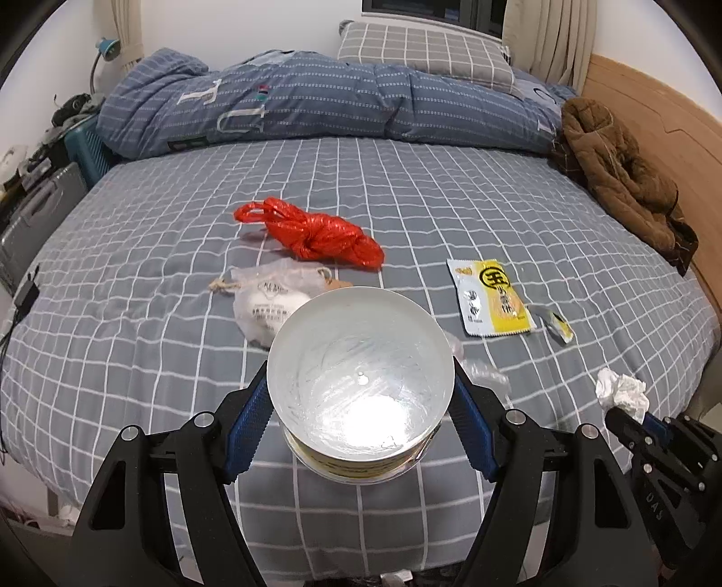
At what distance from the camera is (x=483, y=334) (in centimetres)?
27.1

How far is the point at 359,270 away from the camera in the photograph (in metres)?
0.326

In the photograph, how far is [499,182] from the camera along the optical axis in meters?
0.552

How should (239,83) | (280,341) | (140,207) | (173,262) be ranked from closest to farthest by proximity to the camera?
(280,341) < (173,262) < (140,207) < (239,83)

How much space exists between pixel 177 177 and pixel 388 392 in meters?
0.731

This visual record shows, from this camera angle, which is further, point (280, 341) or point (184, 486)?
point (280, 341)

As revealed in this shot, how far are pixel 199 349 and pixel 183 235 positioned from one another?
0.224 m

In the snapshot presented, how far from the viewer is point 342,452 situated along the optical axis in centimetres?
7.2

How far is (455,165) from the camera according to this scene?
59.8 cm

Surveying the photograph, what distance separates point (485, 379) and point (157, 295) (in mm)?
370

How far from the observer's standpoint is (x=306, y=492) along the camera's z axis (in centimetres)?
17.1

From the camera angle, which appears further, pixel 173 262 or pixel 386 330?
pixel 173 262

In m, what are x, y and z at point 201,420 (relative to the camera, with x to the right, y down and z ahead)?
(-0.047, 0.037, 0.067)

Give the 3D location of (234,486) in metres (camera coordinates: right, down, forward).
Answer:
(-0.098, 0.151, 0.167)

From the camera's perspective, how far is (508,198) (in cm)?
49.7

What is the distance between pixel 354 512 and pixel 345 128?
78.6 cm

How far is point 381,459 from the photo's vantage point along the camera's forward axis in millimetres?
70
